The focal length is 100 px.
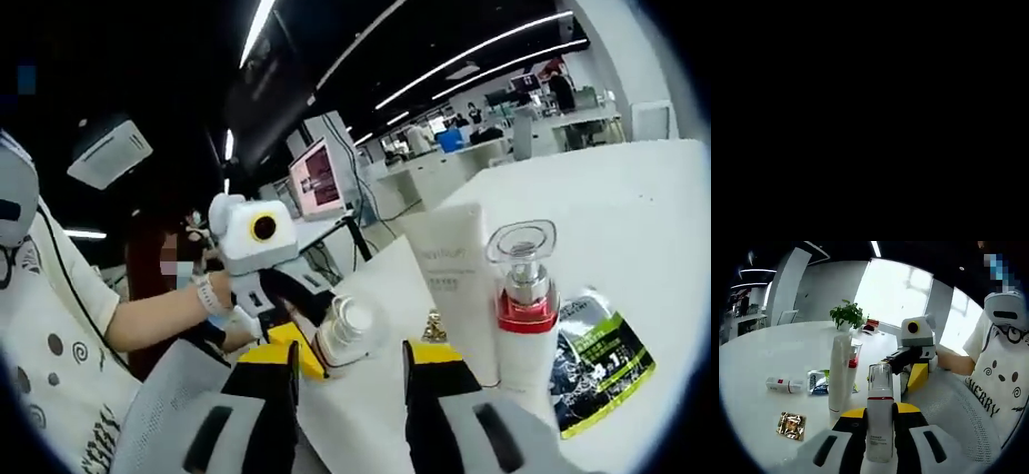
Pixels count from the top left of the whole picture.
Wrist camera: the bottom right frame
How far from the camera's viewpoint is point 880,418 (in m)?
0.089

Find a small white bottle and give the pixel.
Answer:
(784, 384)

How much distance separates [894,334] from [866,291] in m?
1.303

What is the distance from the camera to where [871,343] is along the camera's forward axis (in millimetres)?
900

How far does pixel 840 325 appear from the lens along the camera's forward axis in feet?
3.225

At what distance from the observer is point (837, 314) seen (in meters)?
0.919

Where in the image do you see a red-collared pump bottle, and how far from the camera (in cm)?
(853, 360), 19.8 cm

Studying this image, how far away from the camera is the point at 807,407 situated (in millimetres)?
182

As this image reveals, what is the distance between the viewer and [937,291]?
180.0cm

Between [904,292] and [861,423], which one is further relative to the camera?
[904,292]

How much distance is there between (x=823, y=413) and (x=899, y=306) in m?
2.520

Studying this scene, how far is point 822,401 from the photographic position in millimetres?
218

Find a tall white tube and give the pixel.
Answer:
[839,373]

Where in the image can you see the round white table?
(762, 352)

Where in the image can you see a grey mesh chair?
(946, 403)

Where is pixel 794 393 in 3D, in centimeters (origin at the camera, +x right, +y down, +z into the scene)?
(-21.9, 9.8, 19.6)

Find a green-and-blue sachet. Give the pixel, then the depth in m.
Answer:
(818, 380), 0.276 m

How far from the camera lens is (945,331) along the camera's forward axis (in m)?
2.110

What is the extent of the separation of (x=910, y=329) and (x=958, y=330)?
2908 mm

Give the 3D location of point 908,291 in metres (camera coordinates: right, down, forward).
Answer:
(0.785, -1.575, 2.038)

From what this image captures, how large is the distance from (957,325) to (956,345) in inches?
21.69
